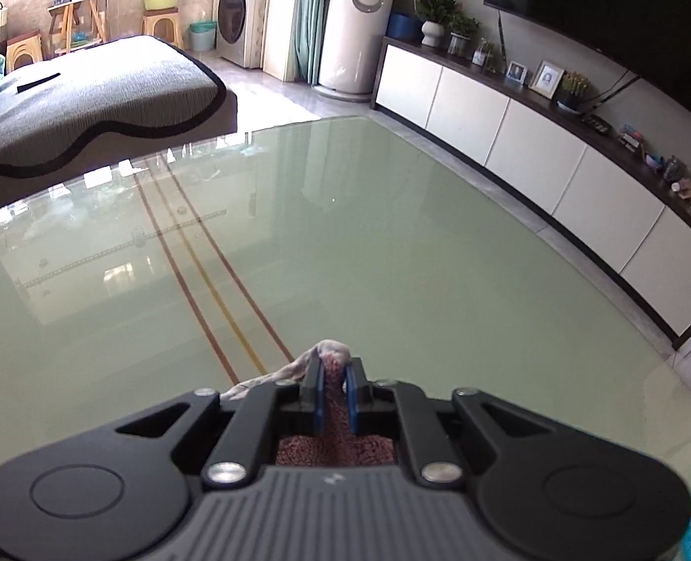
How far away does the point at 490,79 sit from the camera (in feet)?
4.386

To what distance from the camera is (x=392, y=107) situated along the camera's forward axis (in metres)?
1.841

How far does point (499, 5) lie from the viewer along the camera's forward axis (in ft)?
4.121

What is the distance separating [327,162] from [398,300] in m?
0.207

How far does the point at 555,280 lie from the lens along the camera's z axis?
1.079ft

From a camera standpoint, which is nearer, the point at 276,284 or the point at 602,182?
the point at 276,284

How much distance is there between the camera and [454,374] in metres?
0.237

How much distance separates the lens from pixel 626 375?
0.840 feet

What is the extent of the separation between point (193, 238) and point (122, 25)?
10.137ft

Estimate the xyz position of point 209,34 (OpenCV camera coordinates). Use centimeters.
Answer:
(-109.3, -202.7, 237.6)

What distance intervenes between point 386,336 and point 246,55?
2548mm

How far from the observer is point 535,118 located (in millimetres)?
1230

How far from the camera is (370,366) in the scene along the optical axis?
0.761 feet

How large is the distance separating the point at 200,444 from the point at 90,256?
0.874 ft

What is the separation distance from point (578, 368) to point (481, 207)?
0.213 m

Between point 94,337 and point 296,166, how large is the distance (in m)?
0.272

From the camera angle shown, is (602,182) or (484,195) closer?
(484,195)

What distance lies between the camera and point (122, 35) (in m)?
2.042

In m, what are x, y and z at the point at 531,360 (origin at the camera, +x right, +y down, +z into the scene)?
(0.144, 0.061, 0.254)

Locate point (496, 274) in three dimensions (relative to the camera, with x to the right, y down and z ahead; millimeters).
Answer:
(139, -6, 318)

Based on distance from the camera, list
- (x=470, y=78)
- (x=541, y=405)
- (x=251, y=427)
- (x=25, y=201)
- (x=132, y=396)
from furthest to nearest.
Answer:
(x=470, y=78) > (x=25, y=201) > (x=541, y=405) > (x=132, y=396) > (x=251, y=427)

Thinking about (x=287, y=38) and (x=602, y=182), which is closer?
(x=602, y=182)

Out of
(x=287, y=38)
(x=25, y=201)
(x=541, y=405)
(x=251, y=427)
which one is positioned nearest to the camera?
(x=251, y=427)
